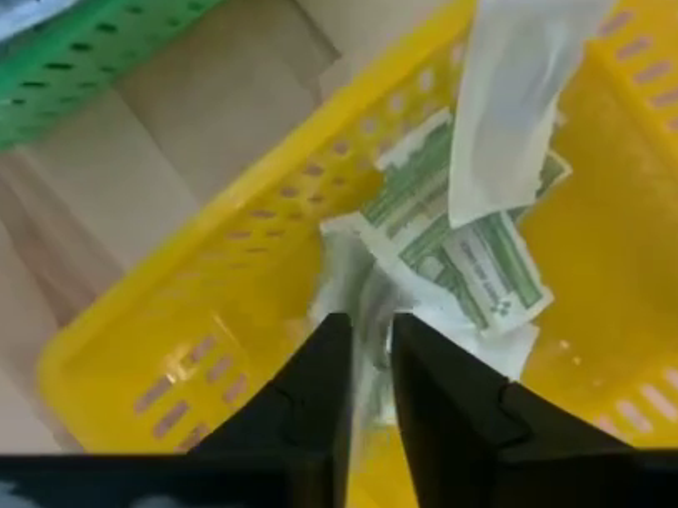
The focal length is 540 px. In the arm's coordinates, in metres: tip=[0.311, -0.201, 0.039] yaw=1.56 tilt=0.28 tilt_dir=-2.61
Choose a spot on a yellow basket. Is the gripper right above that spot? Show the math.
Yellow basket: pixel (667, 170)
Spot straight below the gripper: (389, 315)
Offset right in the picture ≈ 0.069 m
Offset up in the picture ≈ 0.037 m
Picture right, in the arm's axes = (cos(yaw), sin(yaw)) = (cos(1.56), sin(1.56)) = (0.011, 1.000)
Picture up, in the arm's axes = (-sin(yaw), cos(yaw)) = (-1.000, 0.011)
Move = offset right × picture right + offset up × picture up = 0.069 × (0.011, 1.000) + 0.037 × (-1.000, 0.011) = (-0.036, 0.069) m
Goal = tip + move = (0.311, -0.201) + (-0.036, 0.069) = (0.275, -0.132) m
Length of the move = √((-0.036)² + 0.069²) = 0.078 m
Lined up (within 0.02 m)? 0.078 ≥ 0.02, so no
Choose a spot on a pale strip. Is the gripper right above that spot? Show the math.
Pale strip: pixel (508, 95)
Spot straight below the gripper: (389, 315)
Offset right in the picture ≈ 0.022 m
Offset up in the picture ≈ 0.049 m
Picture right, in the arm's axes = (cos(yaw), sin(yaw)) = (cos(1.56), sin(1.56)) = (0.011, 1.000)
Picture up, in the arm's axes = (-sin(yaw), cos(yaw)) = (-1.000, 0.011)
Move = offset right × picture right + offset up × picture up = 0.022 × (0.011, 1.000) + 0.049 × (-1.000, 0.011) = (-0.049, 0.023) m
Goal = tip + move = (0.311, -0.201) + (-0.049, 0.023) = (0.262, -0.178) m
Length of the move = √((-0.049)² + 0.023²) = 0.054 m
Lined up (within 0.02 m)? 0.054 ≥ 0.02, so no
